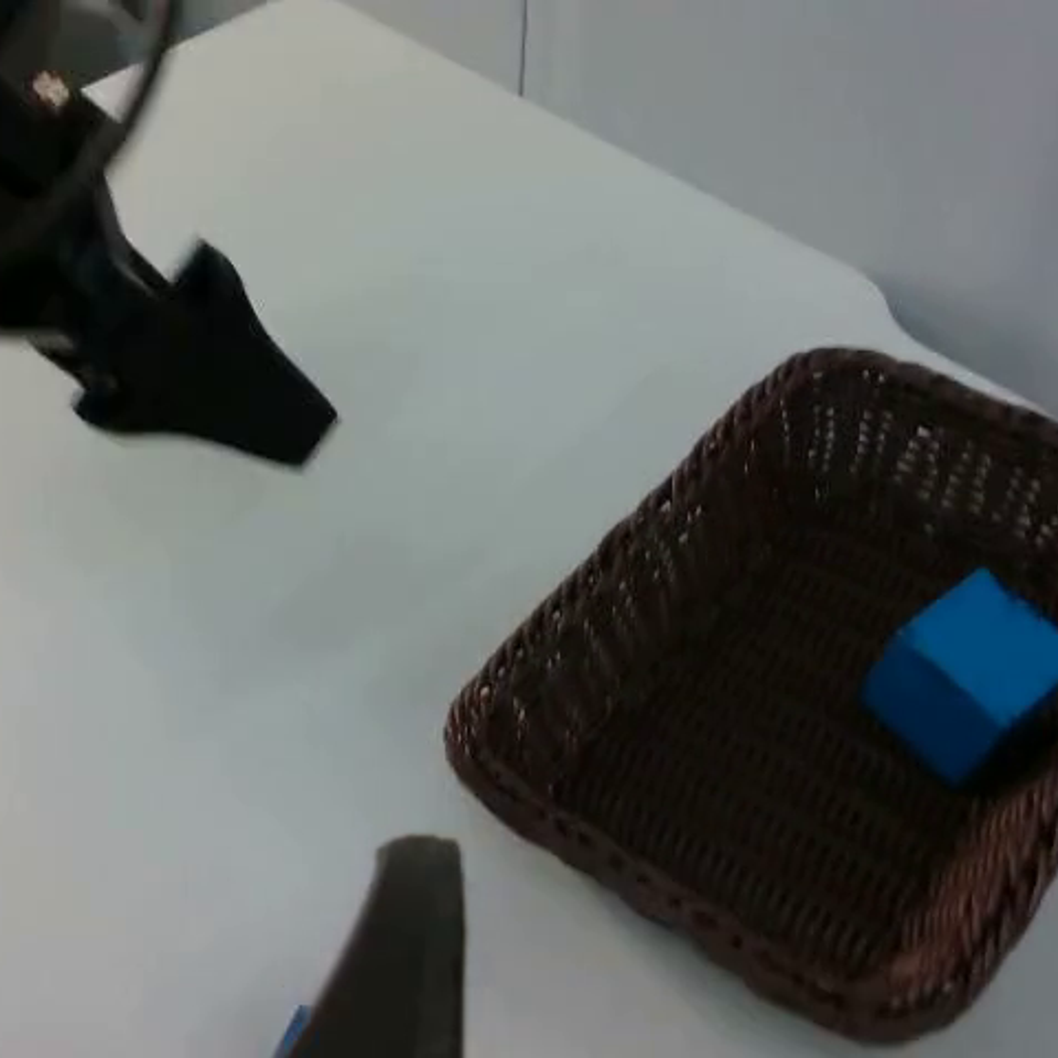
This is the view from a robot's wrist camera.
the basket at column 671, row 732 ↔ the small blue block at column 979, row 660 distance: 0.12 m
true width of the small blue block at column 979, row 660: 0.07 m
